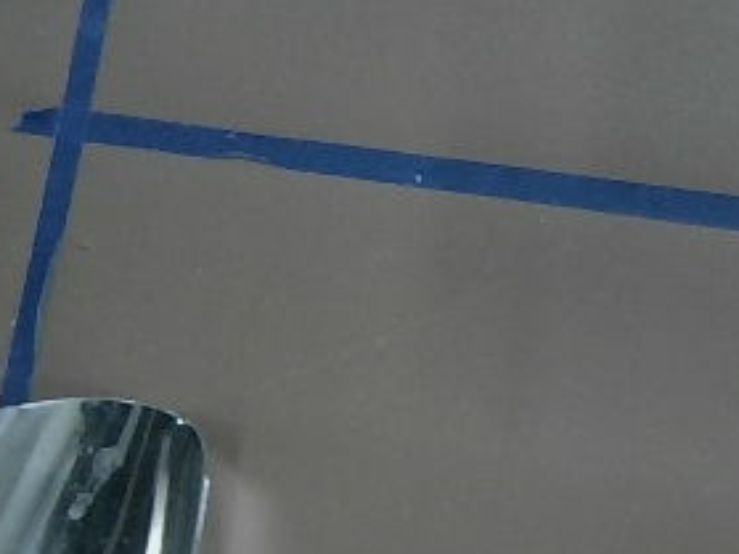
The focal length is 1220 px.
Q: Checking: how far is the point at (560,80) from my camera right now (m)? A rough figure will do.
A: 0.36 meters
Q: Estimate how far from the lens the point at (716,534) is. [m] A rough figure will do.
A: 0.33 meters
Q: is the camera less than 0.19 meters away from the point at (446,1)
Reply YES or NO.
A: NO
Q: Which is nearer to us in this shot, the point at (618,144) or the point at (41,75)?
A: the point at (618,144)
